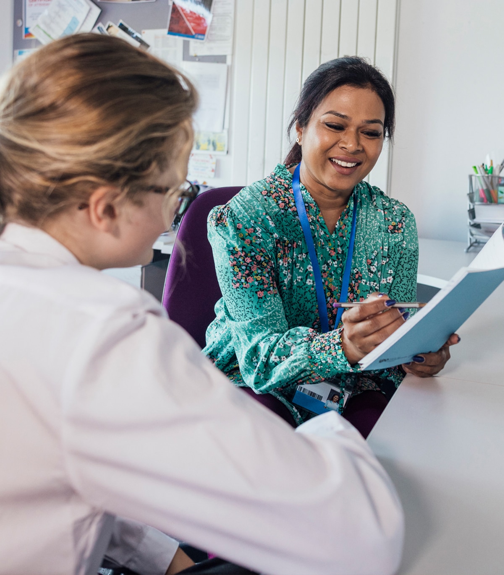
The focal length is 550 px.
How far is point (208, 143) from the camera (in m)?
2.625
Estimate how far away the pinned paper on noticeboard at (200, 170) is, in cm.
267.4
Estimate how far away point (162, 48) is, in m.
2.615
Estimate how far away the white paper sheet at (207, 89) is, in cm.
256.4
